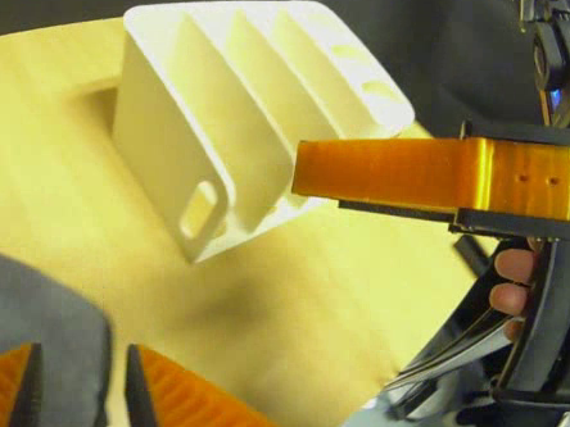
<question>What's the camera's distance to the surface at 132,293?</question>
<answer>37.2 cm.</answer>
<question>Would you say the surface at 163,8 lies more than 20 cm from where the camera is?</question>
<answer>Yes.</answer>
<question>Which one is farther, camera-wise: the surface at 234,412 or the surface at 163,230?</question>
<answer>The surface at 163,230.</answer>
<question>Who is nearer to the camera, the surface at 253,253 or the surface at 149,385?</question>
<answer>The surface at 149,385.</answer>
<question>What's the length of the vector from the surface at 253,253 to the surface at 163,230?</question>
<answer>10.8 cm.</answer>
